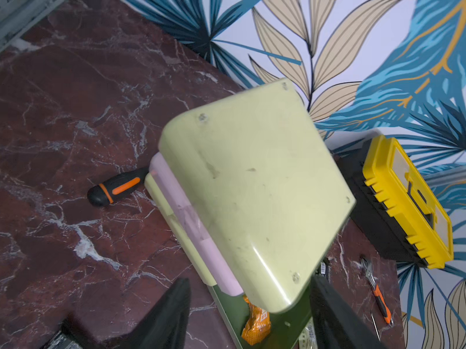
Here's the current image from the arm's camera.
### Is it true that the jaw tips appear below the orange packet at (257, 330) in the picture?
No.

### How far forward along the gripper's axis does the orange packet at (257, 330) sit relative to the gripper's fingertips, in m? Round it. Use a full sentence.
The along-axis distance from the fingertips to the orange packet at (257, 330) works out to 0.14 m.

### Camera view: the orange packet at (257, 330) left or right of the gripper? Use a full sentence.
Horizontally, the orange packet at (257, 330) is offset from the gripper to the right.

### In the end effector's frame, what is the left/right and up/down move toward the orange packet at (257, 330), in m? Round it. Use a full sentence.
The alignment correction needed for the orange packet at (257, 330) in the gripper's own frame is 0.01 m to the right and 0.31 m down.

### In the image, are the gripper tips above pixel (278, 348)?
Yes.

